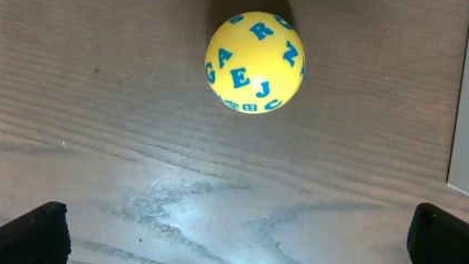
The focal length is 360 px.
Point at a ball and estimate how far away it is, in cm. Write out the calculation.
Position in the image: (254, 62)
Edge pixels: (254, 12), (254, 112)
Span in the image = 112 - 12 = 100 px
True span ≈ 6.1 cm
Distance = focal length × true span / span in the image = 360 × 6.1 / 100 = 22.0 cm
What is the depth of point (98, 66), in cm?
27.0
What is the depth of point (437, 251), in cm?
8.2
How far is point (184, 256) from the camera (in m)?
0.279
